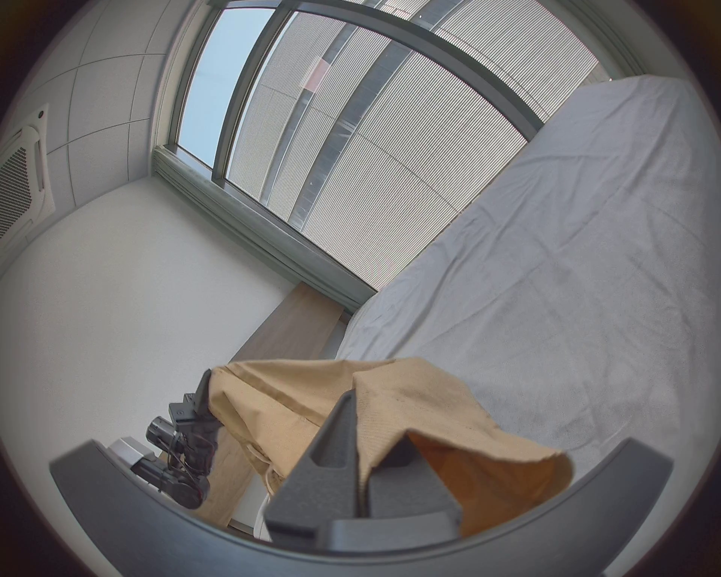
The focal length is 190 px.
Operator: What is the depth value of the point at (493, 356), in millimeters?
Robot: I'd estimate 282 mm.
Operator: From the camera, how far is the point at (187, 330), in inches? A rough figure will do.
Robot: About 34 in.
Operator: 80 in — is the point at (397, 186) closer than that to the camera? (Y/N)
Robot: Y
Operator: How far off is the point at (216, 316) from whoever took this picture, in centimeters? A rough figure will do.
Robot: 101 cm from the camera.
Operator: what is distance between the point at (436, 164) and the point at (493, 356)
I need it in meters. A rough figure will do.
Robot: Roughly 1.00 m in a straight line.
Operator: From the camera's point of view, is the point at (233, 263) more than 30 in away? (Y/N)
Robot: Y
